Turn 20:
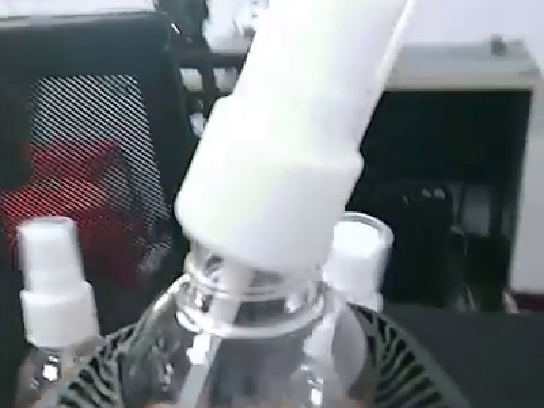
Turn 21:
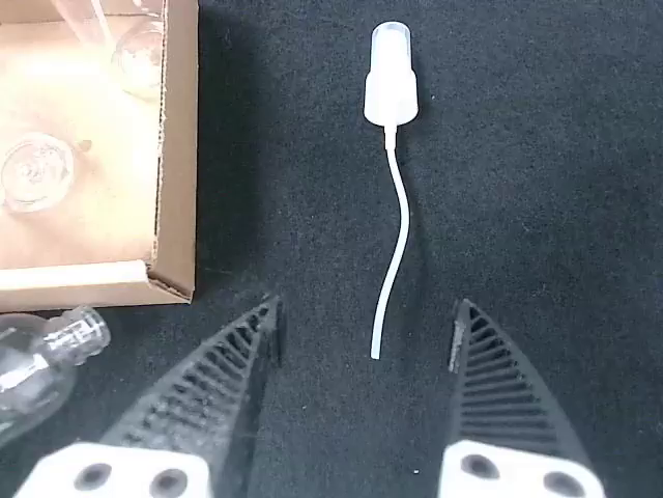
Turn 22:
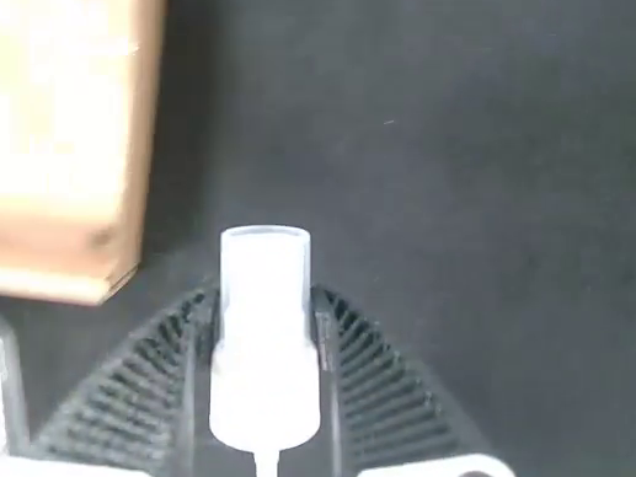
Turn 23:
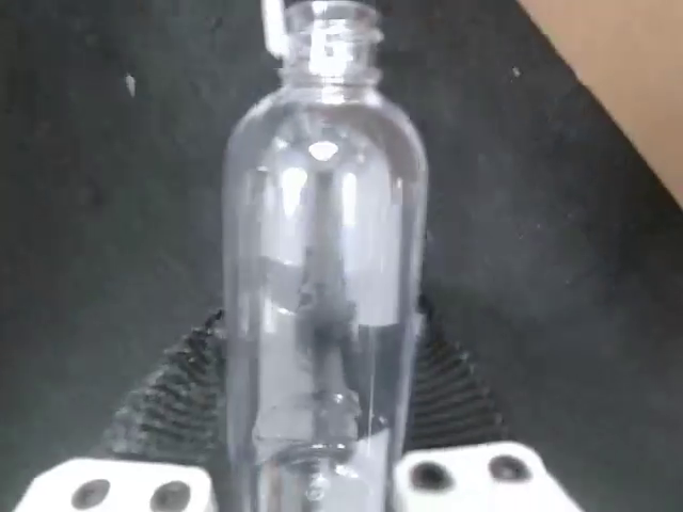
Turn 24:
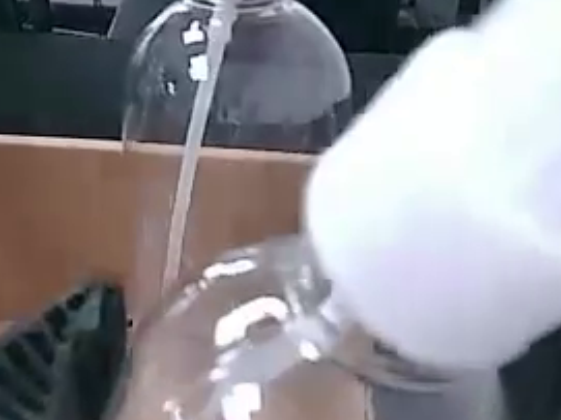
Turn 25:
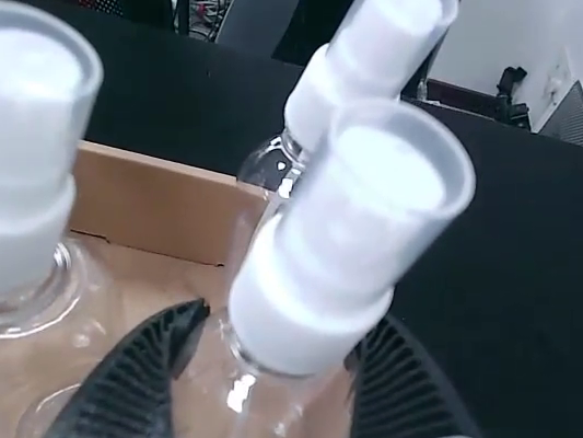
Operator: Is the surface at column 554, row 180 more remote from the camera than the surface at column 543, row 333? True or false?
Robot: true
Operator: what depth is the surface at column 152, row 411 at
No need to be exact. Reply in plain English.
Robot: The estimated depth of the surface at column 152, row 411 from the camera is 4 inches.
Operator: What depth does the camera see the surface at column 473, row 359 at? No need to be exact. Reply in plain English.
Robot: In this image, the depth of the surface at column 473, row 359 is roughly 9 inches.
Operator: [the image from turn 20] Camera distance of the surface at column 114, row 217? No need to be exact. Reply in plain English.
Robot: From where the picture was taken, the surface at column 114, row 217 is about 20 inches away.
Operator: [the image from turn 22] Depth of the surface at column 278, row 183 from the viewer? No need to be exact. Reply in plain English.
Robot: Measured from the camera, the surface at column 278, row 183 is 11 inches away.
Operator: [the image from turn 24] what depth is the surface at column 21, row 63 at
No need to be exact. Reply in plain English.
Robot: The depth at the surface at column 21, row 63 is 14 inches.
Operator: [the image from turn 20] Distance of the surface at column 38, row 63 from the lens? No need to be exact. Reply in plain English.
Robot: The estimated depth of the surface at column 38, row 63 from the camera is 18 inches.
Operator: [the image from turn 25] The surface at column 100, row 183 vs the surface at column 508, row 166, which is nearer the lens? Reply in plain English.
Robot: Of the surface at column 508, row 166 and the surface at column 100, row 183, the one nearer the lens is the surface at column 100, row 183.
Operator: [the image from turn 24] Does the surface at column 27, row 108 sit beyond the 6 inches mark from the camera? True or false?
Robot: true
